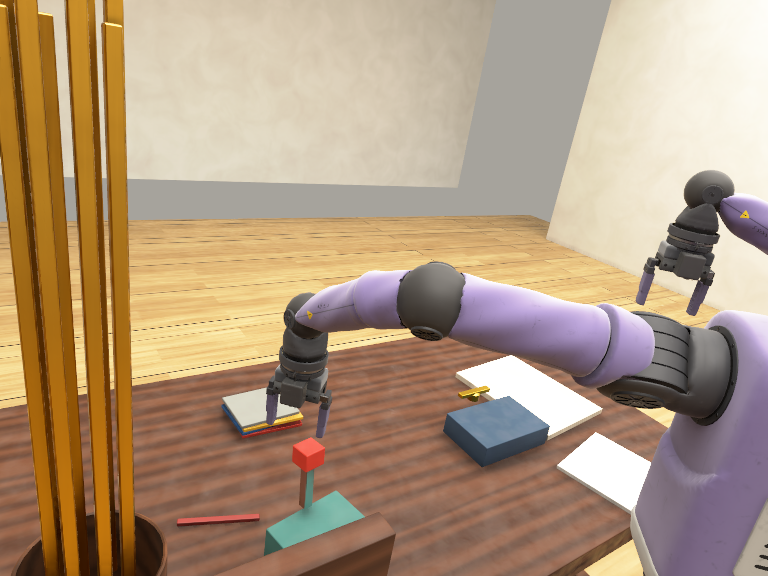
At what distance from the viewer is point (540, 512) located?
101.4cm

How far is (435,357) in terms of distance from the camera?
1527 mm

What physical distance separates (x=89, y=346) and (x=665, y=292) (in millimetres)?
5534

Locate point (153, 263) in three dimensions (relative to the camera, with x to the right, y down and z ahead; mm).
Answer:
(-1659, -176, 3843)

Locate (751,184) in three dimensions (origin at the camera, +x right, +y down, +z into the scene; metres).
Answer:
(3.138, -0.884, 4.560)

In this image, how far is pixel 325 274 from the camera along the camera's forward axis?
4.167 m

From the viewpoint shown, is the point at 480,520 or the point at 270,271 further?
the point at 270,271

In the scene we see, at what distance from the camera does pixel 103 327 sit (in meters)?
0.477

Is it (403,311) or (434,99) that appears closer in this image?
(403,311)

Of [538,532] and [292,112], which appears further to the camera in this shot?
[292,112]

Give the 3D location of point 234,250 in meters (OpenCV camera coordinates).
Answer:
(-1.219, -0.306, 4.355)

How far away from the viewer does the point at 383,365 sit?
143.9 centimetres

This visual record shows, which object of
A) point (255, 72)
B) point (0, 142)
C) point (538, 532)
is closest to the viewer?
point (0, 142)

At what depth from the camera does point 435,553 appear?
88.7 cm

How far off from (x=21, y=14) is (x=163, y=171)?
640.1 centimetres

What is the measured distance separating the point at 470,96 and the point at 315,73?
8.699 ft

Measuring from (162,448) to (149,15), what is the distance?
5.814m

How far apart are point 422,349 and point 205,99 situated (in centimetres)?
555.3

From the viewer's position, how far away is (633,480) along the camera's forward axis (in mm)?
1131

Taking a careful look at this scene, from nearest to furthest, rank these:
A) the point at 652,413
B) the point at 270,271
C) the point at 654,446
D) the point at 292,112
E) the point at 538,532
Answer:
the point at 538,532 → the point at 654,446 → the point at 652,413 → the point at 270,271 → the point at 292,112

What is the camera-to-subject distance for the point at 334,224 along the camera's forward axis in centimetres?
554.7

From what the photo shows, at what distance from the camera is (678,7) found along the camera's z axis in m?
4.923

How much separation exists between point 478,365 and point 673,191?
4.510 metres
